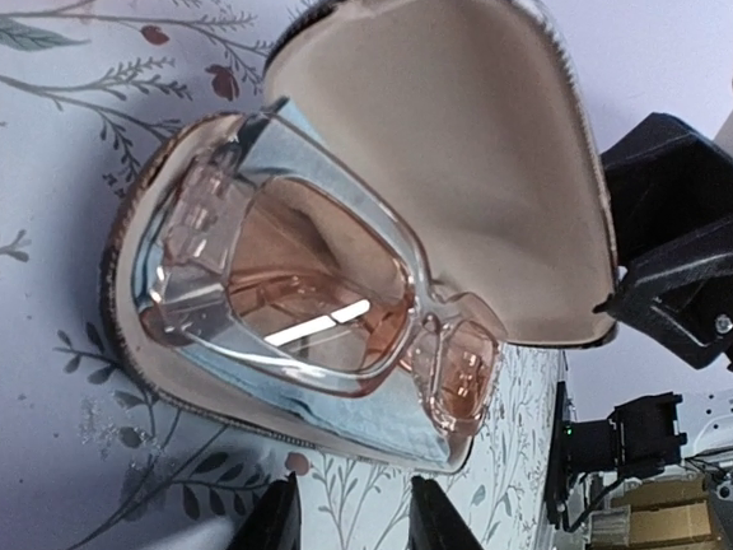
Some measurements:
To place the light-blue cloth located at 387,420 at the beige oblong case located at 526,236, the robot would have to move it horizontally to the right in the image.
Sliding the beige oblong case located at 526,236 over to the light-blue cloth located at 387,420 would move it in the image in this vertical direction: down.
